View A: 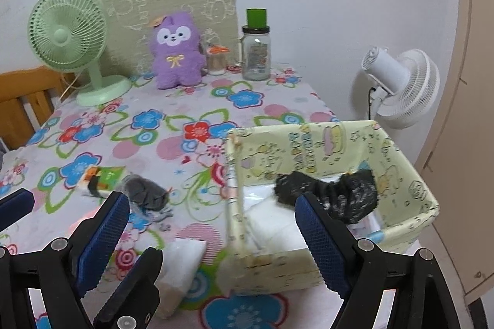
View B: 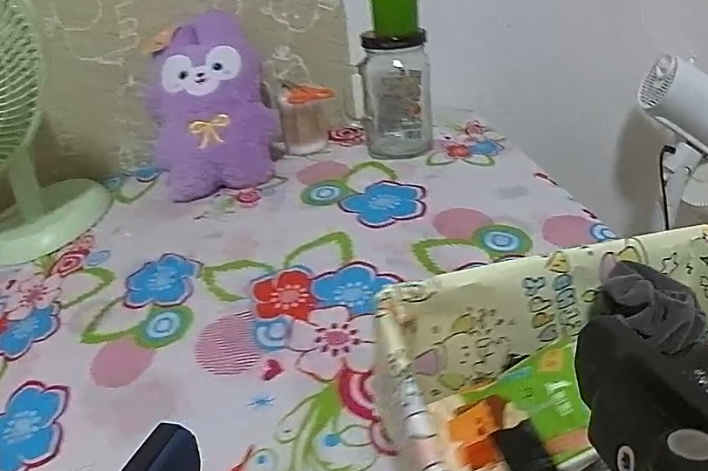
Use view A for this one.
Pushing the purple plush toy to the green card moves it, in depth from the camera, closer
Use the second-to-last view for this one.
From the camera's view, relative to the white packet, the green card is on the left.
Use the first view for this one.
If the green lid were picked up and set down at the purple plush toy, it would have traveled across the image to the left.
